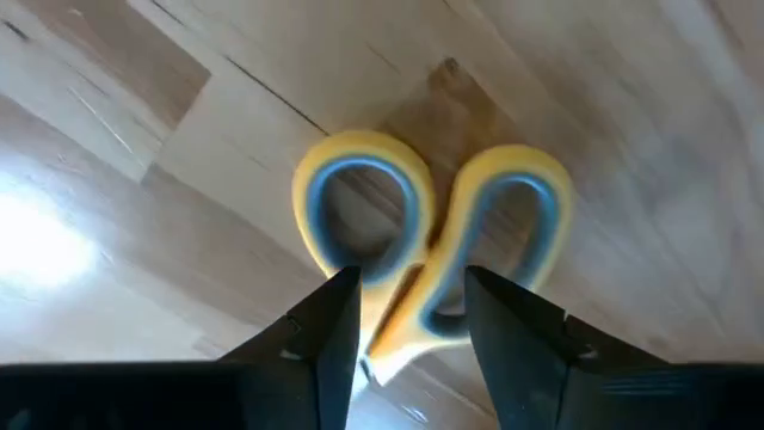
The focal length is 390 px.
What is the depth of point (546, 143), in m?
0.103
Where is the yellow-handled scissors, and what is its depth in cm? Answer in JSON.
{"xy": [418, 330], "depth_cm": 12.6}
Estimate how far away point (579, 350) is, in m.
0.062
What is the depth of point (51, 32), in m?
0.096
